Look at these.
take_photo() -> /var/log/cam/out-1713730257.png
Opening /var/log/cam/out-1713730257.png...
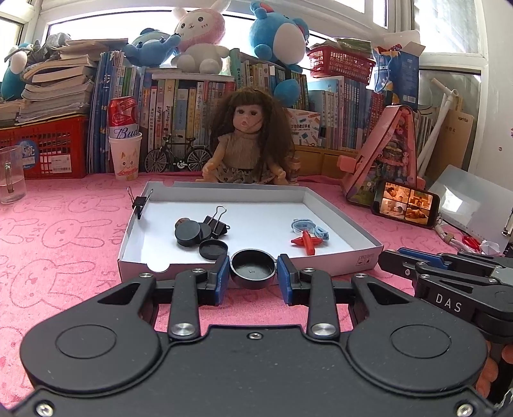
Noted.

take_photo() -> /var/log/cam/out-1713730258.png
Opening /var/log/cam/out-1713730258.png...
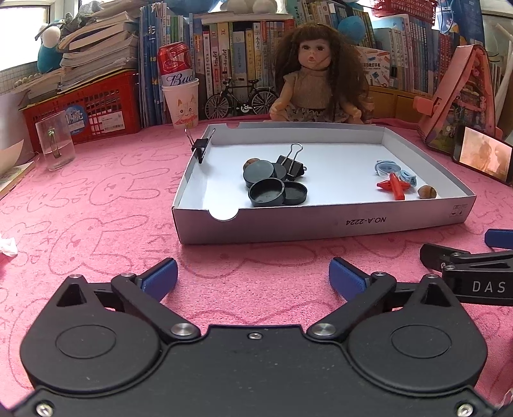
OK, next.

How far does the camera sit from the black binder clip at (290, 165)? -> around 0.265 metres
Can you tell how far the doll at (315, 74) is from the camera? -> around 0.408 metres
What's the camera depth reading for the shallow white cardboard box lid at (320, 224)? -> around 0.175 metres
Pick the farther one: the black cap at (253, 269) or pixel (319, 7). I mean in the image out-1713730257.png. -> pixel (319, 7)
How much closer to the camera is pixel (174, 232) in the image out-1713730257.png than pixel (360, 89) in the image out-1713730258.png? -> 0.129 metres
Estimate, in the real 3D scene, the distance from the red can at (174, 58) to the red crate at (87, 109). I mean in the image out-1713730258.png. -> around 0.267 metres
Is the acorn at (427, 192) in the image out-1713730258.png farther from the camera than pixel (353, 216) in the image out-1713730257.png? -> no
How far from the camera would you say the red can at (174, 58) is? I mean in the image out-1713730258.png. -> around 0.374 metres
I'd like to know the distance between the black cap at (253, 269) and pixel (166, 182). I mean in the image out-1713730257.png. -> around 0.399 metres
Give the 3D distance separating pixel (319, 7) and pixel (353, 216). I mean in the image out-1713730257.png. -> around 0.738 metres
